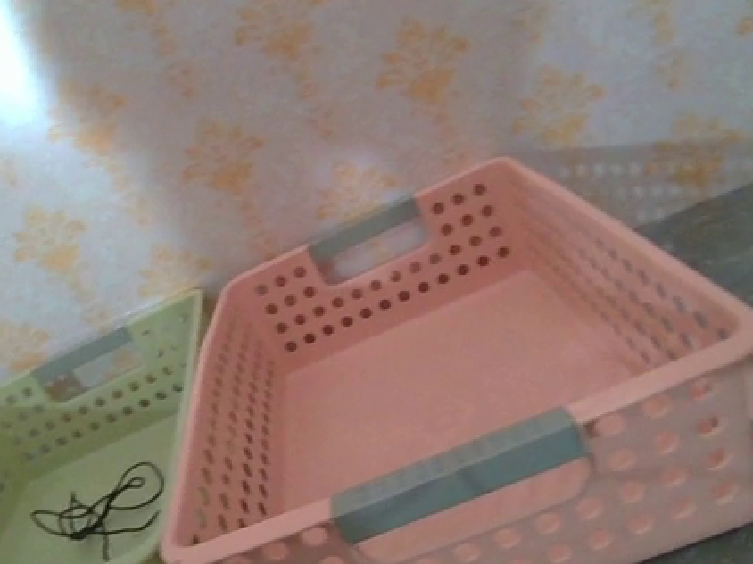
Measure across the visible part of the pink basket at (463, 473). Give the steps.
Physical size ~ 20.7 cm
Edges: (173, 499), (737, 300)
Size in pixels = sqrt((737 - 173)**2 + (499 - 300)**2) = 598 px
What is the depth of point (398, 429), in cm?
38.9
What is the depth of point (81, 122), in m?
0.464
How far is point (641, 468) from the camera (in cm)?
22.6
